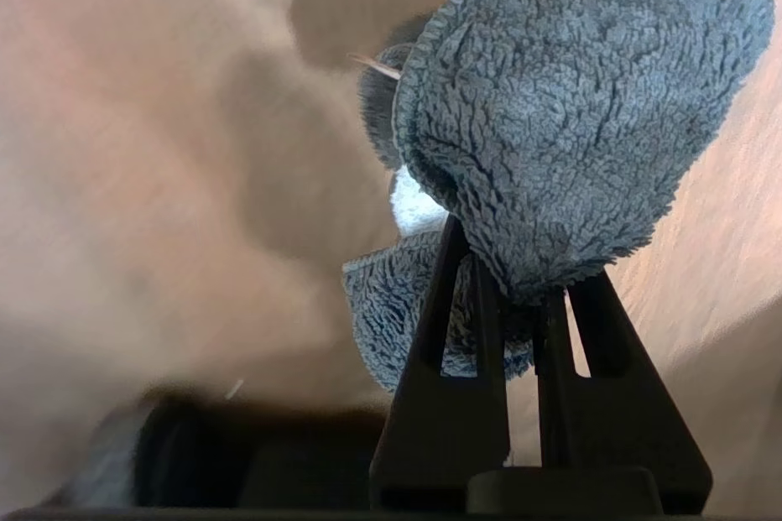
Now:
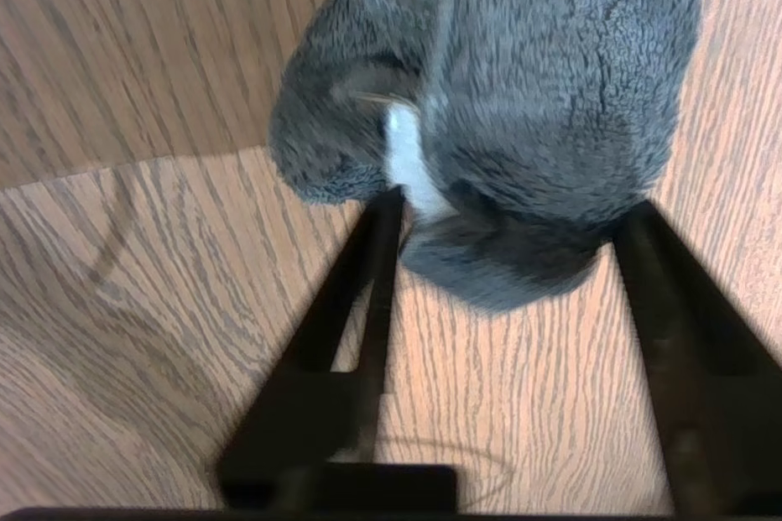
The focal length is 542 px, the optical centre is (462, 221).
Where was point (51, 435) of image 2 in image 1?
[280, 165]
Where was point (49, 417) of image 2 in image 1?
[284, 148]
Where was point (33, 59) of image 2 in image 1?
out of view
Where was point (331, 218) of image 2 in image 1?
hidden
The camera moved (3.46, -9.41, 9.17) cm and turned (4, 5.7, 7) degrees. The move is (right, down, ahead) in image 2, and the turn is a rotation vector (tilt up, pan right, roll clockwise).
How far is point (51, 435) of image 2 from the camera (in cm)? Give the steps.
Match in image 1: (280, 165)
Lens distortion: small
Corrected for the turn = (280, 165) rotated by (-4, -5.7, -7) degrees = (215, 228)
Shift in y = 228 − 435 = -207 px
Pixels from centre = 228 − 221 = 7 px
Depth = (focal length × move down − pixels from centre × move ahead) ÷ shift = (542 × (-9.41) − 7 × 9.17) ÷ (-207) = (-5100.22 − 64.19) ÷ (-207) = -5164.41 ÷ (-207) = 24.9 cm
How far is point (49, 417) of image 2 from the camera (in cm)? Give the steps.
Match in image 1: (284, 148)
Lens distortion: small
Corrected for the turn = (284, 148) rotated by (-4, -5.7, -7) degrees = (218, 210)
Shift in y = 210 − 417 = -207 px
Pixels from centre = 210 − 221 = -11 px
Depth = (focal length × move down − pixels from centre × move ahead) ÷ shift = (542 × (-9.41) − (-11) × 9.17) ÷ (-207) = (-5100.22 − (-100.87)) ÷ (-207) = -4999.35 ÷ (-207) = 24.2 cm
